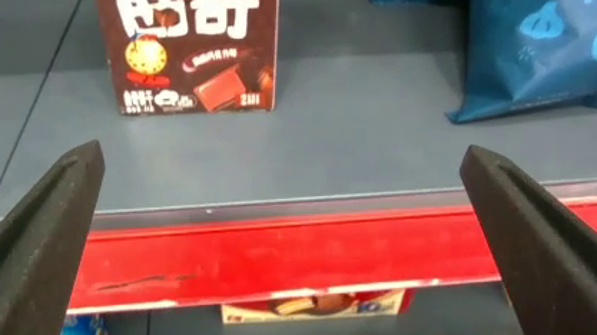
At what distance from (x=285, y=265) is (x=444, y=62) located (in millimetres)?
194

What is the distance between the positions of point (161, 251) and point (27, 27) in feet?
0.84

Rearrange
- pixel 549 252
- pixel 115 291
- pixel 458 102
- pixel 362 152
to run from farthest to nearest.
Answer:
pixel 458 102, pixel 362 152, pixel 115 291, pixel 549 252

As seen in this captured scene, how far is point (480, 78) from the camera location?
27.9cm

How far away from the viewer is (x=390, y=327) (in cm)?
65.5

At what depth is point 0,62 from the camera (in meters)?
0.31

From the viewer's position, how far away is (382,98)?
293 millimetres

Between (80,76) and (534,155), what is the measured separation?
27.4 cm

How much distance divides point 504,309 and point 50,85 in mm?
653

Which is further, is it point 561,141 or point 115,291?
point 561,141

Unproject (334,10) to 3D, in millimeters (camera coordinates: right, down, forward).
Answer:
(29, -129, 390)

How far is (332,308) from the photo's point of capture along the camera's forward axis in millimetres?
647

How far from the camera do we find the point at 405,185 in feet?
0.76

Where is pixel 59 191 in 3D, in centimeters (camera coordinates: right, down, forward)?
(-5.2, 0.5, 9.8)

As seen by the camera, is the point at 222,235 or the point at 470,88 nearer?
the point at 222,235

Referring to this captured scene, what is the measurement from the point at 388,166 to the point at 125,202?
0.13 metres

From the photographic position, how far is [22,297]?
7.4 centimetres

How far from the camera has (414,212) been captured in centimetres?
22.3

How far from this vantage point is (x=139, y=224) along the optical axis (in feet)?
0.68

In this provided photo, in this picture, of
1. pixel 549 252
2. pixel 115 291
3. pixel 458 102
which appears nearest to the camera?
pixel 549 252

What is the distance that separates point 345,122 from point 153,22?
4.61 inches

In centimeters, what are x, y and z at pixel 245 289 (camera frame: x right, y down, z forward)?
(-2.5, 5.8, 21.9)

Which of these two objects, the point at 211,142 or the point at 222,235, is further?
the point at 211,142
